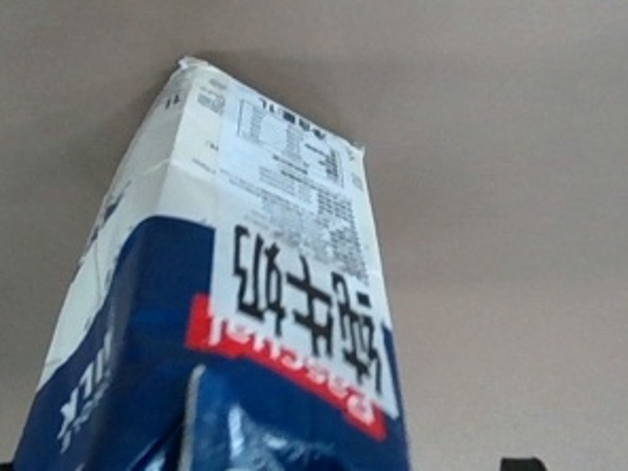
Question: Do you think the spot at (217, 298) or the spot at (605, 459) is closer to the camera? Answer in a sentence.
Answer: The spot at (217, 298) is closer to the camera.

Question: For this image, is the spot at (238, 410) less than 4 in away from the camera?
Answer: No.

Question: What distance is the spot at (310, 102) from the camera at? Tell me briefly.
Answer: 12 in from the camera.

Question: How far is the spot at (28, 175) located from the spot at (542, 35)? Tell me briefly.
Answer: Around 8 in.

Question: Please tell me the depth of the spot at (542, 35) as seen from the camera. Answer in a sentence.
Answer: I'd say 12 in.

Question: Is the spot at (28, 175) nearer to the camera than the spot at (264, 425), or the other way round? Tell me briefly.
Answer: Looks like the spot at (264, 425).

